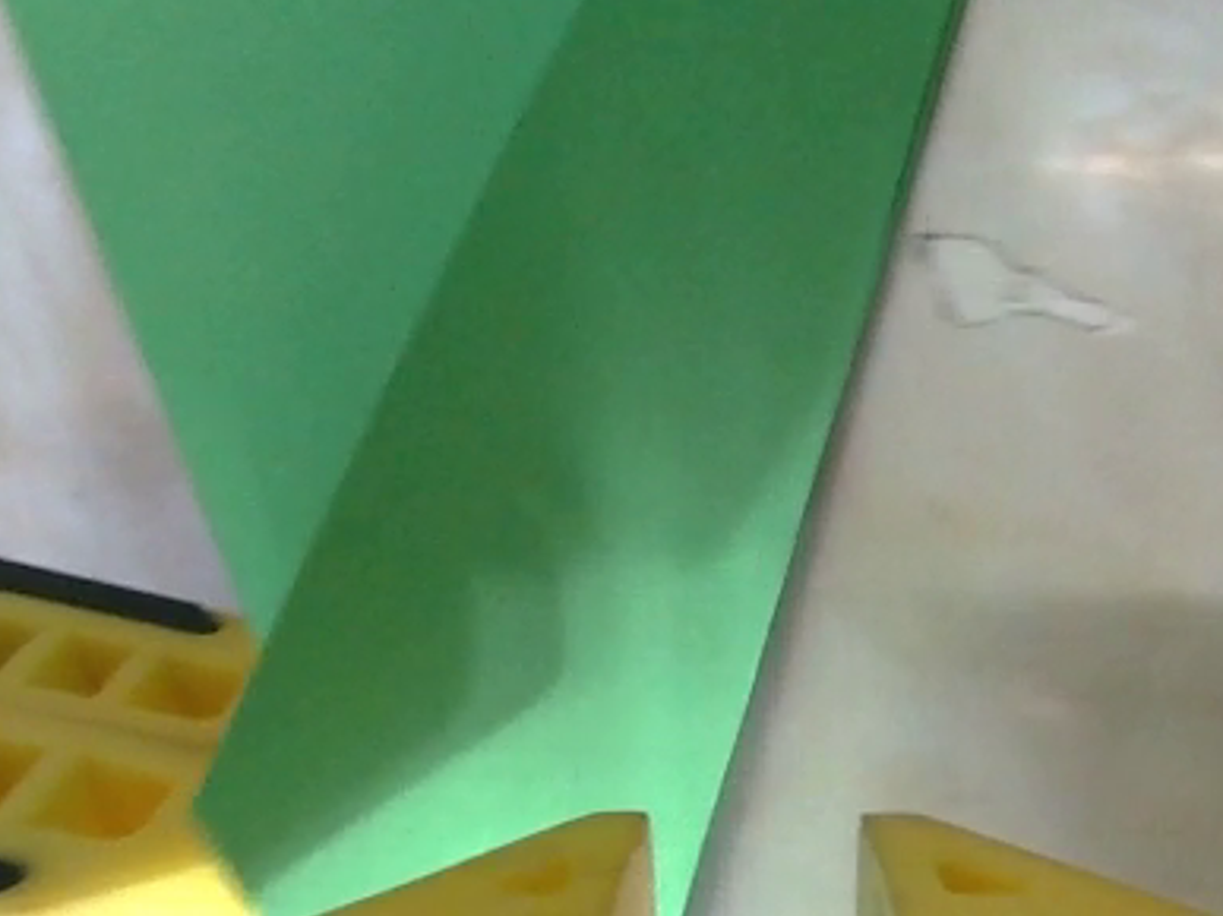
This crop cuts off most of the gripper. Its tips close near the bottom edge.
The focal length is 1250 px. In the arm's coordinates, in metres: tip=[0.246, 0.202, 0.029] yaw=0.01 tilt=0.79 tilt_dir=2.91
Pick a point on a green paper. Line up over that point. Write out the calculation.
Green paper: pixel (519, 630)
Where the gripper would land: (937, 755)
Offset right in the image: about -0.035 m
Offset up in the image: about 0.006 m
Image right, in the arm's axes = (cos(yaw), sin(yaw)) = (cos(0.01), sin(0.01)) = (1.000, 0.010)
Image up, in the arm's axes = (-sin(yaw), cos(yaw)) = (-0.010, 1.000)
Move = offset right * image right + offset up * image up = -0.035 * (1.000, 0.010) + 0.006 * (-0.010, 1.000) = (-0.035, 0.006) m
Target = tip + move = (0.246, 0.202) + (-0.035, 0.006) = (0.211, 0.208) m
Distance to move = sqrt((-0.035)^2 + 0.006^2) = 0.036 m
Already lined up (within 0.02 m)? 0.036 >= 0.02, so no
